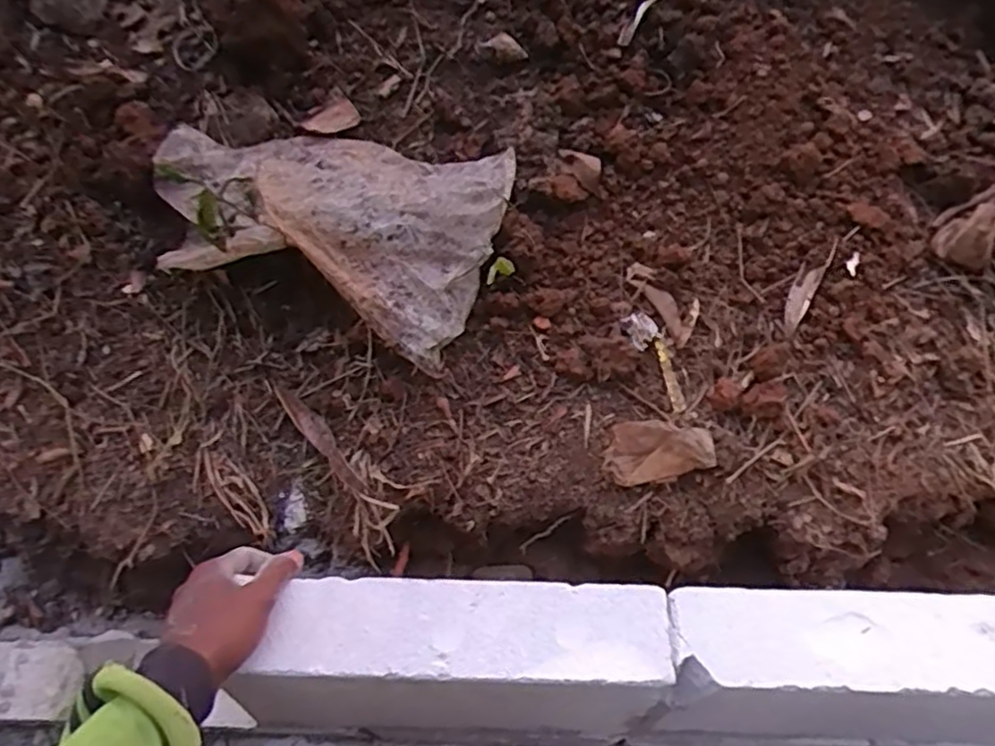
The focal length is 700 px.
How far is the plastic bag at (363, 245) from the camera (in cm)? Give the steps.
Opposite edges: (154, 188), (506, 211)
Physical size ≈ 37.3 cm
Size in pixels = sqrt((506 - 154)^2 + (211 - 188)^2) = 353 px
Distance from the camera = focal length * physical size / size in pixels = 700 * 37.3 / 353 = 74.0 cm
